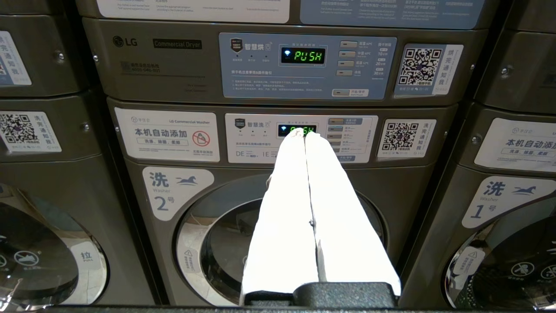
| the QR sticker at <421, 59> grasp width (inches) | 2.5 |
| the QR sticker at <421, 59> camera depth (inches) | 18.5 |
